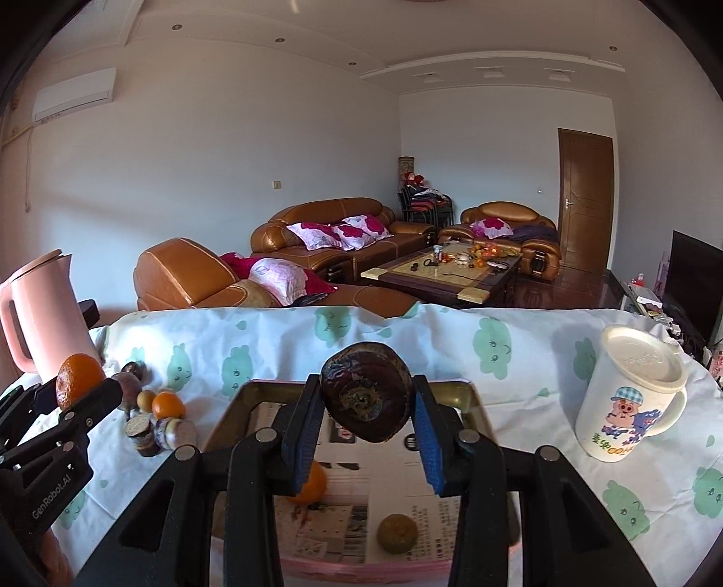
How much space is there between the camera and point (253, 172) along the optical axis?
235.7 centimetres

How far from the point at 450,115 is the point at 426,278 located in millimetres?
3646

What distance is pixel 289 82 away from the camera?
2.286 meters

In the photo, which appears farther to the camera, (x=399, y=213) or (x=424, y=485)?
(x=399, y=213)

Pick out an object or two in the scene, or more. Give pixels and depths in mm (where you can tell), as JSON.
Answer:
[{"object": "lidded mug", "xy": [631, 400]}, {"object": "dark wrinkled fruit", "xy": [367, 398], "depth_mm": 102}, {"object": "tray", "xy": [475, 402], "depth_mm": 200}]

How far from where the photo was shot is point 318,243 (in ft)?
7.688

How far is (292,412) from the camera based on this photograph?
0.089 m

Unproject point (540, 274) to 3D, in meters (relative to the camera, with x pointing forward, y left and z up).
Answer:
(2.728, -2.030, 0.421)

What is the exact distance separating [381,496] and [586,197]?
14.833 ft

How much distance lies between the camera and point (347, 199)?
126.49 inches

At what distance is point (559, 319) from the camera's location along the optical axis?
0.888 ft

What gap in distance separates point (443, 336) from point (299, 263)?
1.845 metres

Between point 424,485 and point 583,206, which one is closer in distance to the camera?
point 424,485

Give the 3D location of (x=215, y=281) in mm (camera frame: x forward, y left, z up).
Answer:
(1100, 659, 131)

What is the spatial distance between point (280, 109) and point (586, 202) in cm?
421.7

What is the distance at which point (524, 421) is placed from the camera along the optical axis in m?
0.217

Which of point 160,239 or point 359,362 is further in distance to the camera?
point 160,239

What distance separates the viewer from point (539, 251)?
267.1 centimetres
